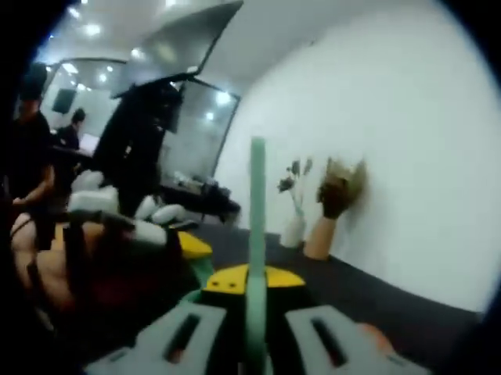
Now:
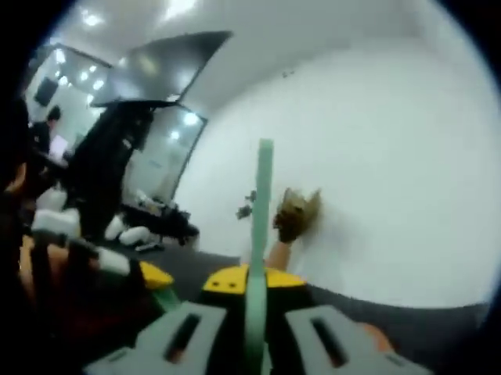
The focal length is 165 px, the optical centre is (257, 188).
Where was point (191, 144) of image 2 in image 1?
[227, 123]
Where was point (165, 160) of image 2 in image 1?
[202, 140]
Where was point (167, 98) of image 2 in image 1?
[185, 71]
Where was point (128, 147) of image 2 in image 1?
[159, 130]
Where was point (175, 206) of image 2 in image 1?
[215, 184]
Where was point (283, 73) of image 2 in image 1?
[308, 41]
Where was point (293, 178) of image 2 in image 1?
[335, 147]
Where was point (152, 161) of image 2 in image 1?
[188, 142]
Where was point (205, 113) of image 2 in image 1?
[237, 91]
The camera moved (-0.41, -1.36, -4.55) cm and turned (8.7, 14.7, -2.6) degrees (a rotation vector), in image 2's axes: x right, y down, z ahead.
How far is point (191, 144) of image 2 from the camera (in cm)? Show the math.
Match in image 1: (227, 123)
Lens distortion: too large to triangulate
Estimated depth ≈ 238.7 cm
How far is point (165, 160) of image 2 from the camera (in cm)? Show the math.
Match in image 1: (202, 140)
Lens distortion: too large to triangulate
Estimated depth ≈ 214.2 cm
